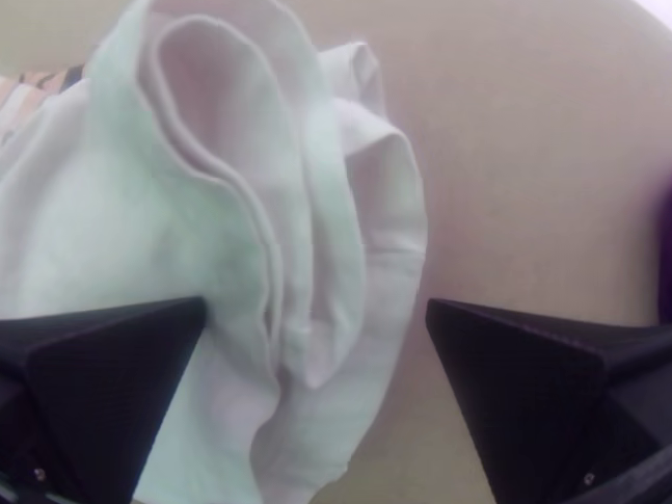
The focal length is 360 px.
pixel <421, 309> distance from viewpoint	17 centimetres
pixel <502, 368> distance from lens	7 centimetres
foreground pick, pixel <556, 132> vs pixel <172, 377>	pixel <172, 377>
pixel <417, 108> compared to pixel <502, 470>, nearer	pixel <502, 470>
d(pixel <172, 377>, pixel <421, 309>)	12 centimetres
